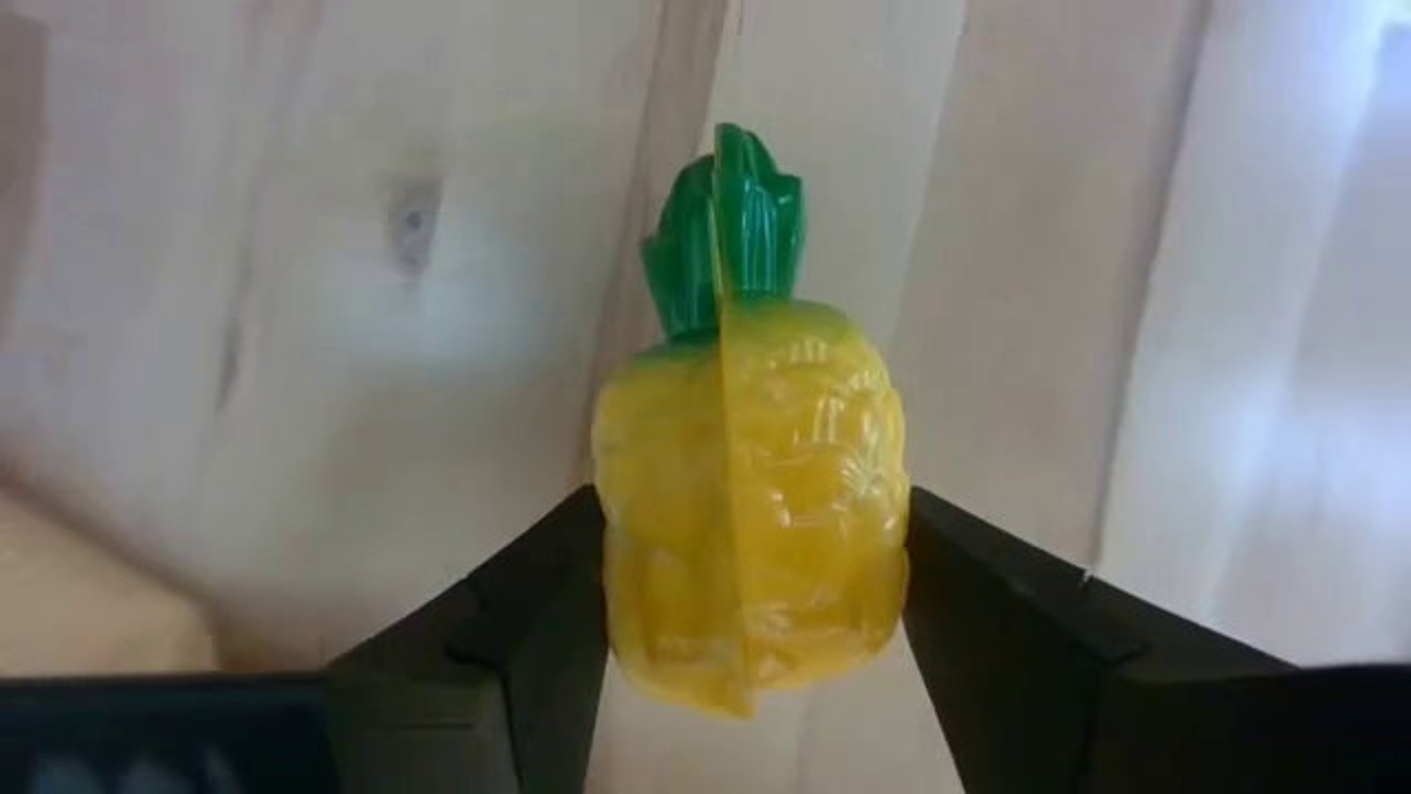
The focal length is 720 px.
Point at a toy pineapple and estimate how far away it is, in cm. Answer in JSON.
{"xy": [746, 422], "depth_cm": 8.9}
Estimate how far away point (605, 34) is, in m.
0.128
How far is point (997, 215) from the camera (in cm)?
14.1
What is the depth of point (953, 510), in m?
0.097
